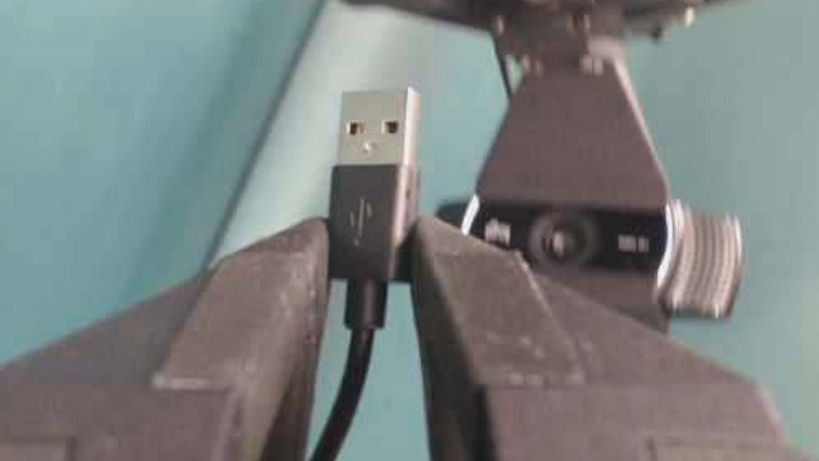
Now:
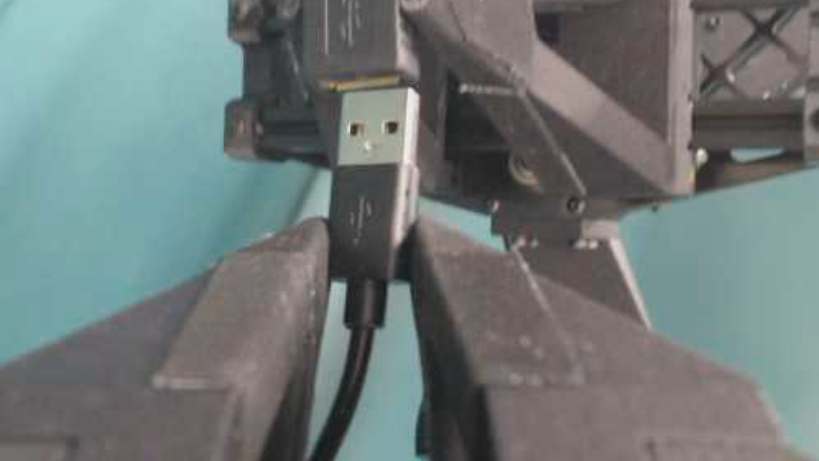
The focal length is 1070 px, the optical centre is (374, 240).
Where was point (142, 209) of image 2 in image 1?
[115, 102]
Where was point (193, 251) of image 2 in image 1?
[170, 146]
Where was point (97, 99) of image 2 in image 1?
out of view
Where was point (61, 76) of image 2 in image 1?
out of view
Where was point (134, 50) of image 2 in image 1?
out of view
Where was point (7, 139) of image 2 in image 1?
out of view
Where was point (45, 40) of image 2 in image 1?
out of view
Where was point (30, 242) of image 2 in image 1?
out of view
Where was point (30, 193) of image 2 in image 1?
out of view
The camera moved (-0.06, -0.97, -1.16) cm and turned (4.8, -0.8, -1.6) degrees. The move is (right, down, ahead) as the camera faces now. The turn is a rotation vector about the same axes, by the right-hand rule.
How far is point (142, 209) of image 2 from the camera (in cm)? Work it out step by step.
Same point in image 1: (115, 102)
Lens distortion: small
Without the rotation = (115, 102) rotated by (-4.8, 0.8, 1.6) degrees = (135, 186)
Disparity in y = 186 - 209 = -23 px
Pixels from centre = 186 - 240 = -54 px
Depth = (focal length * move down - pixels from centre * move ahead) / disparity = (1070 * (-0.97) - (-54) * (-1.16)) / (-23) = (-1037.9 - 62.64) / (-23) = -1100.54 / (-23) = 47.8 cm
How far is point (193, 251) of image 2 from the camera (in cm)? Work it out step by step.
Same point in image 1: (170, 146)
Lens distortion: small
Without the rotation = (170, 146) rotated by (-4.8, 0.8, 1.6) degrees = (188, 231)
Disparity in y = 231 - 251 = -20 px
Pixels from centre = 231 - 240 = -9 px
Depth = (focal length * move down - pixels from centre * move ahead) / disparity = (1070 * (-0.97) - (-9) * (-1.16)) / (-20) = (-1037.9 - 10.44) / (-20) = -1048.34 / (-20) = 52.4 cm
